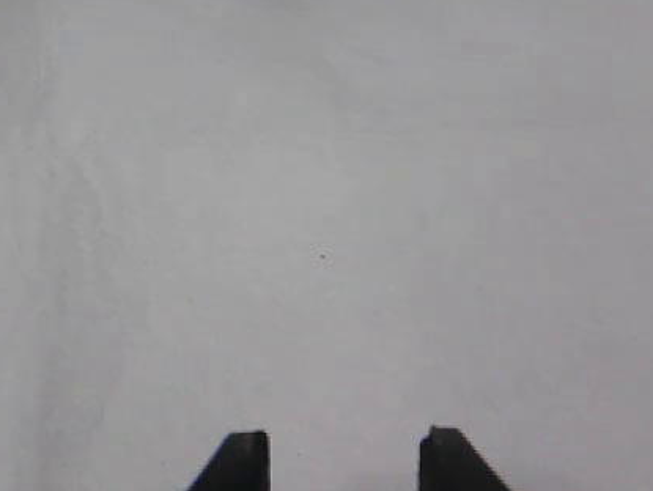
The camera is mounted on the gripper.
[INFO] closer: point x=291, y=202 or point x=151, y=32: point x=291, y=202
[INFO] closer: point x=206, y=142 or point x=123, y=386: point x=123, y=386
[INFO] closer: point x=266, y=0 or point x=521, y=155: point x=521, y=155
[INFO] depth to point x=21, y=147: 32.7 cm
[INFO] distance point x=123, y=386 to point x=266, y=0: 25.6 cm
